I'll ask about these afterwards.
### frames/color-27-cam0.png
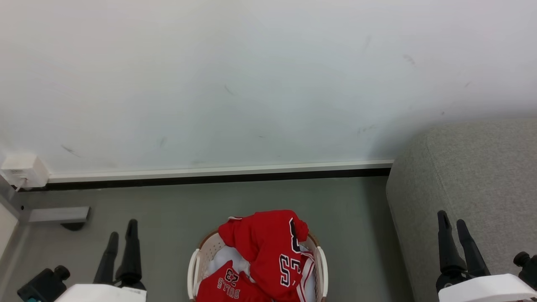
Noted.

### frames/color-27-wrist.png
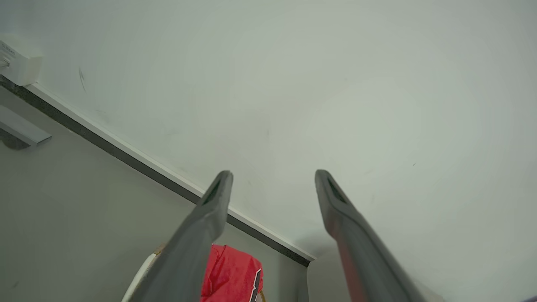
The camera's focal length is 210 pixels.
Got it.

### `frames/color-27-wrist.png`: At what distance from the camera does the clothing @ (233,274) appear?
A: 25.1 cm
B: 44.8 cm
B: 44.8 cm

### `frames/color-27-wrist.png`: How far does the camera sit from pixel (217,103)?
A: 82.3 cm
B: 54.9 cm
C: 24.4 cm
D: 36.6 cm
B: 54.9 cm

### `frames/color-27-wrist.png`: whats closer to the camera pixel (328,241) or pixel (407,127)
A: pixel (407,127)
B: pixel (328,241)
A: pixel (407,127)

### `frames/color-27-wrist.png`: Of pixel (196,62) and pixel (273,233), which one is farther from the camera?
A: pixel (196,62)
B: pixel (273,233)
B: pixel (273,233)

